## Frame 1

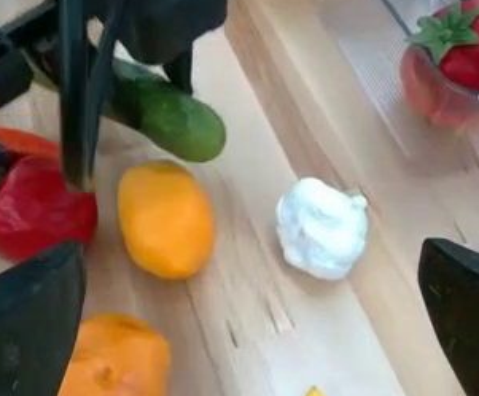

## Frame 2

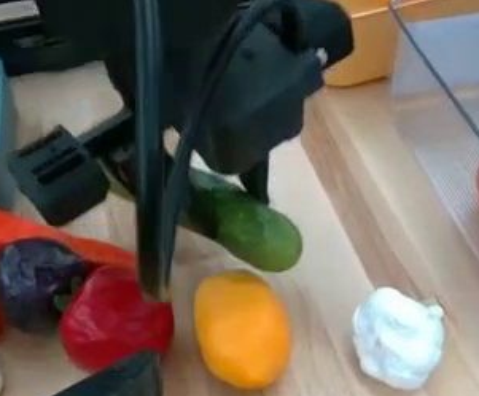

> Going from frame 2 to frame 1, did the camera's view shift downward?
yes
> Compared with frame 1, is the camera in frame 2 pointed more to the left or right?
left
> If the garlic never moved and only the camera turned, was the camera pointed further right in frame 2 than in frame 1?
no
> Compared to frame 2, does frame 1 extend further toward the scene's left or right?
right
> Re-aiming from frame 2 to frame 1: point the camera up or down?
down
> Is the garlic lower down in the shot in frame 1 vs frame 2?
no
